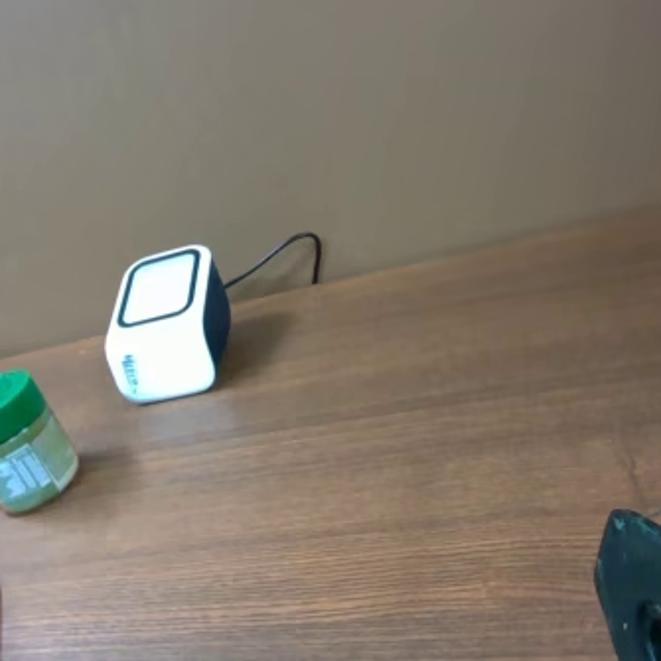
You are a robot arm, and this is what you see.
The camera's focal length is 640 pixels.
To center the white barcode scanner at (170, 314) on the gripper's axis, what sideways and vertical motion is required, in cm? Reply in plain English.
The sideways and vertical offset from the gripper's axis to the white barcode scanner at (170, 314) is 10.0 centimetres left and 15.4 centimetres down.
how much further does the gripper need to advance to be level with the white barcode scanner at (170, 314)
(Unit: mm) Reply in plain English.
Along the gripper's pointing direction, the white barcode scanner at (170, 314) lies ahead of the fingertips by 400 millimetres.
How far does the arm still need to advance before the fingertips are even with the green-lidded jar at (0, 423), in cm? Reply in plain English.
The gripper's remaining advance to be level with the green-lidded jar at (0, 423) is 28.1 centimetres.
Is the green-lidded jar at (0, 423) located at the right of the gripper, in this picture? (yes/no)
no
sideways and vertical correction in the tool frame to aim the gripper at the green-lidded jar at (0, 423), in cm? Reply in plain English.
Aligning the claw with the green-lidded jar at (0, 423) in the gripper frame takes 19.5 centimetres left and 17.8 centimetres down.
